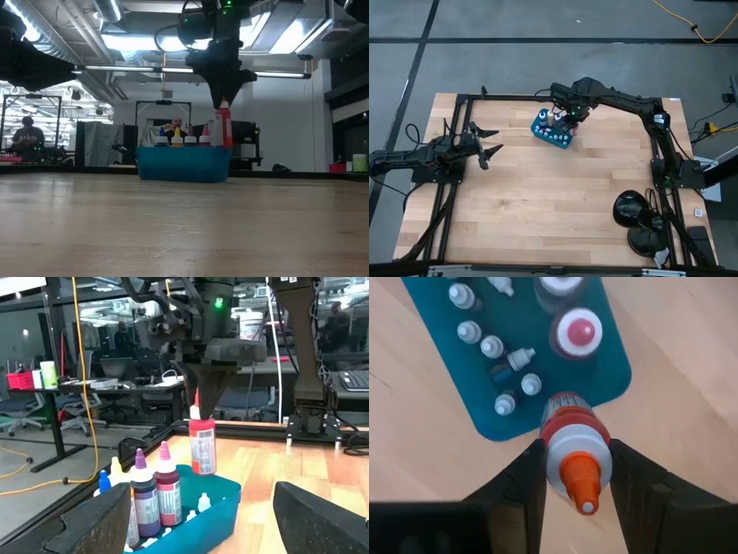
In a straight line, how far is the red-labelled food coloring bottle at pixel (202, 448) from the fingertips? 29 centimeters.
